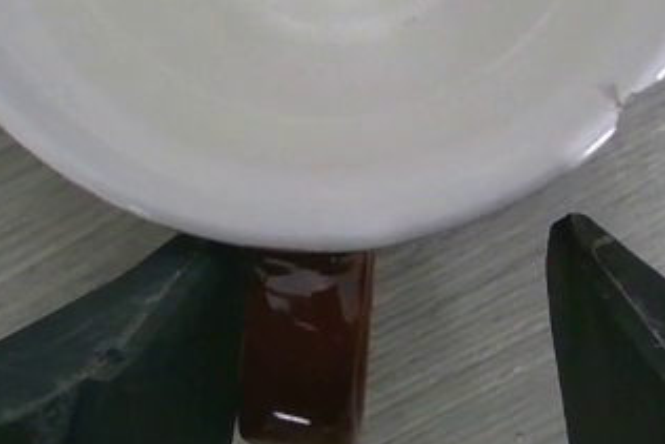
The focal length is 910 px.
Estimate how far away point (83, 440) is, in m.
0.074
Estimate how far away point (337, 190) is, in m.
0.115
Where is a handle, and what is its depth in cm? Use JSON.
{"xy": [308, 308], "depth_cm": 13.1}
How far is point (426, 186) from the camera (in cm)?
11.6
